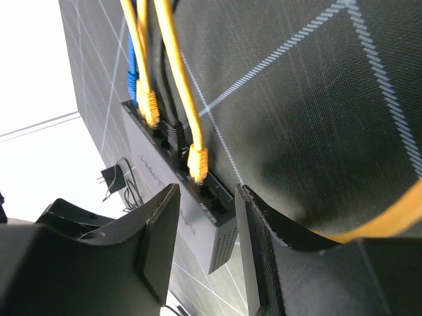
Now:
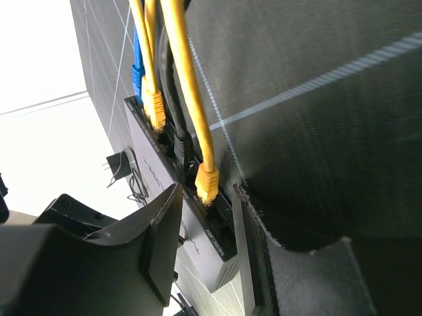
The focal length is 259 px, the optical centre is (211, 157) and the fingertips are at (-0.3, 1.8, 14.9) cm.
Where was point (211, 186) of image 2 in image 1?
[201, 163]
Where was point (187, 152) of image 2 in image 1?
[180, 139]
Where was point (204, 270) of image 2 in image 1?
[199, 247]
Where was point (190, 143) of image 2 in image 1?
[182, 132]
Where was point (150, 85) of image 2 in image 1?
[145, 86]
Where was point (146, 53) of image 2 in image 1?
[140, 58]
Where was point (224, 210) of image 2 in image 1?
[215, 188]
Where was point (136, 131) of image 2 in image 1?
[133, 131]
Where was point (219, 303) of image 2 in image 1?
[219, 296]
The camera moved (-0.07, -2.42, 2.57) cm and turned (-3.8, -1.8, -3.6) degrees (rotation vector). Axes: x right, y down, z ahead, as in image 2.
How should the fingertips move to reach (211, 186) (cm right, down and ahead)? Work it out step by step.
Same point in image 1: (201, 163)
Lens distortion: small
With the camera's turn undone = (201, 163) rotated by (3.8, 1.8, 3.6) degrees = (209, 145)
Parallax in y = 145 - 186 = -41 px
Pixels from centre = 145 - 157 = -12 px
Depth = (focal length * move down - pixels from centre * move ahead) / parallax = (259 * (-2.42) - (-12) * 2.57) / (-41) = (-626.78 - (-30.84)) / (-41) = -595.94 / (-41) = 14.5 cm
Right of the camera = (x - centre x) * depth / focal length = (211 - 211) * 14.5 / 259 = 0.0 cm
Down from the camera = (y - centre y) * depth / focal length = (186 - 157) * 14.5 / 259 = 1.6 cm
From the fingertips = (right, down, depth) - fingertips = (0.0, 1.6, 14.5) - (-0.3, 1.8, 14.9) = (0.3, -0.2, -0.4) cm
If I closed now, would that point be between the fingertips? yes
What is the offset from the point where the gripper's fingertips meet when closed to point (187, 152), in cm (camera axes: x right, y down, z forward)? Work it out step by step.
Same point in image 1: (180, 139)
Lens distortion: small
With the camera's turn undone = (180, 139) rotated by (3.8, 1.8, 3.6) degrees = (190, 120)
Parallax in y = 120 - 152 = -32 px
Pixels from centre = 120 - 157 = -37 px
Depth = (focal length * move down - pixels from centre * move ahead) / parallax = (259 * (-2.42) - (-37) * 2.57) / (-32) = (-626.78 - (-95.09)) / (-32) = -531.69 / (-32) = 16.6 cm
Right of the camera = (x - centre x) * depth / focal length = (187 - 211) * 16.6 / 259 = -1.5 cm
Down from the camera = (y - centre y) * depth / focal length = (152 - 157) * 16.6 / 259 = -0.3 cm
From the fingertips = (right, down, depth) - fingertips = (-1.5, -0.3, 16.6) - (-0.3, 1.8, 14.9) = (-1.2, -2.1, 1.7) cm
If I closed now, would that point be between the fingertips? no
